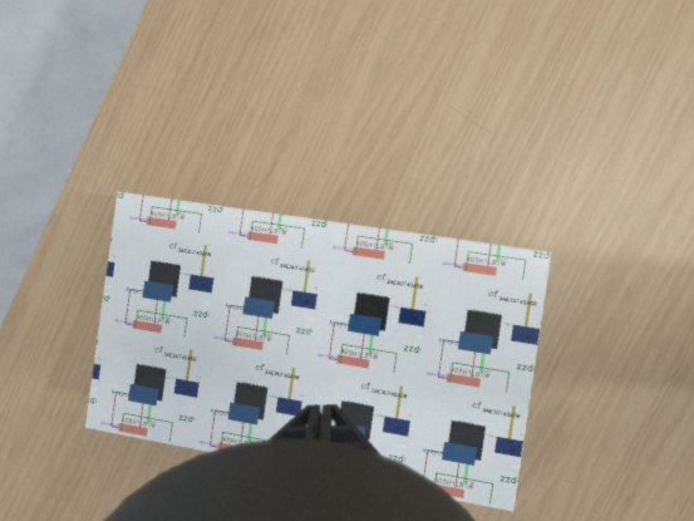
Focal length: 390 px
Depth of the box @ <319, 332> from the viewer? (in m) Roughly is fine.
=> I'd say 0.19 m.
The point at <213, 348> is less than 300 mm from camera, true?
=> yes
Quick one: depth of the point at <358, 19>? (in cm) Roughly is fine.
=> About 22 cm from the camera.
